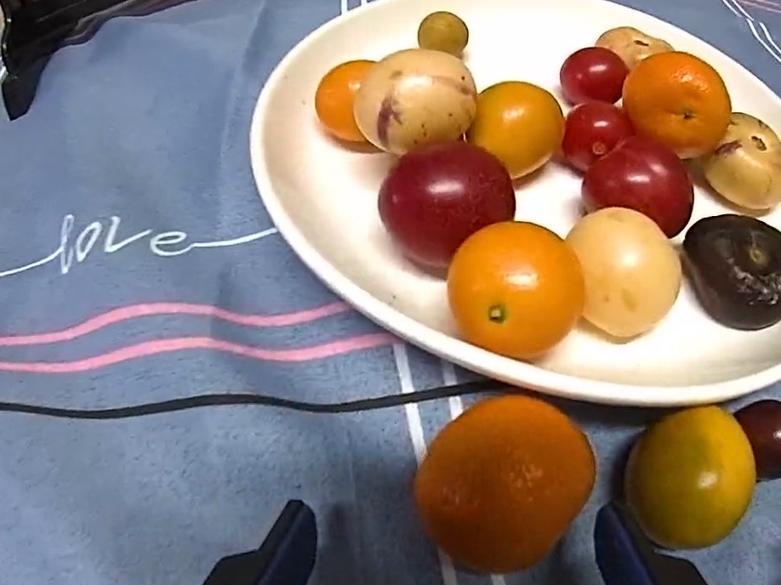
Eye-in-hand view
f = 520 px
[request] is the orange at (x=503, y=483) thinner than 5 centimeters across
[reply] Yes
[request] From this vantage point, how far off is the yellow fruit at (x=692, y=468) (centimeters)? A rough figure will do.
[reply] 12 centimeters
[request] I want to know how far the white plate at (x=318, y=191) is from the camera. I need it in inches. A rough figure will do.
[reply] 7 inches
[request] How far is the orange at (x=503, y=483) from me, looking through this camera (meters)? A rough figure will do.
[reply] 0.11 meters
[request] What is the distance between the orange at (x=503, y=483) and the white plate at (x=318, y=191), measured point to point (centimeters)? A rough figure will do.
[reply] 12 centimeters
